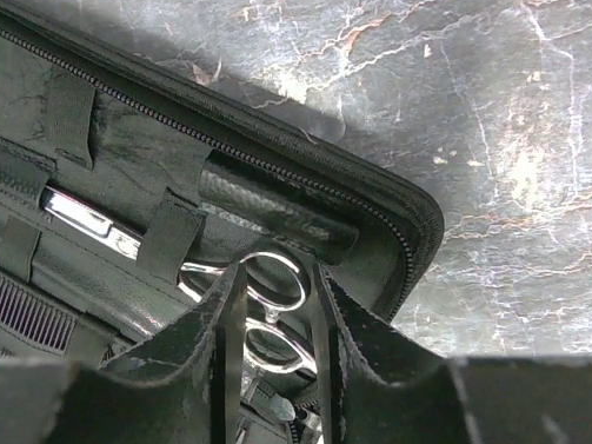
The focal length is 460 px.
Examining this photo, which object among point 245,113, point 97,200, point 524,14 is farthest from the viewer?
point 97,200

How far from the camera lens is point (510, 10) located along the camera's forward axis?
0.408 feet

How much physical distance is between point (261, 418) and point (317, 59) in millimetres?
144

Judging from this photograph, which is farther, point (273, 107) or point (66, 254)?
point (66, 254)

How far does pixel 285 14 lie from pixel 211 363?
110 millimetres

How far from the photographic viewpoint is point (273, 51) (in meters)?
0.148

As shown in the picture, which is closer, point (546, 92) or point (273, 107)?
point (546, 92)

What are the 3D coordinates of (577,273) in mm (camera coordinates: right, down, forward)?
(88, 16, 145)

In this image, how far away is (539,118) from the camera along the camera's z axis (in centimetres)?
13.2

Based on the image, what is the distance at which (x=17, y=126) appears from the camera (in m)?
0.174

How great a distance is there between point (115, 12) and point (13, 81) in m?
0.046

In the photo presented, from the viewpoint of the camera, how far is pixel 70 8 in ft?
0.536

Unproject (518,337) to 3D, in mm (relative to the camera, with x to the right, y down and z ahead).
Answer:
(76, 39, 159)

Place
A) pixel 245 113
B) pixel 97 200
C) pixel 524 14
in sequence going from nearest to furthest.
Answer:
pixel 524 14
pixel 245 113
pixel 97 200

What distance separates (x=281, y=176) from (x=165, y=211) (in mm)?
52

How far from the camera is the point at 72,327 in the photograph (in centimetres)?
20.8

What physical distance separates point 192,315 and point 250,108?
0.081 meters

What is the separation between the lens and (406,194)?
0.477ft

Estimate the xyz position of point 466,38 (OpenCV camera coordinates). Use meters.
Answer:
(0.048, -0.052, 0.130)

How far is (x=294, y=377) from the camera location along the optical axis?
186mm

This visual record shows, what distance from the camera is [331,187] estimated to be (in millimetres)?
141
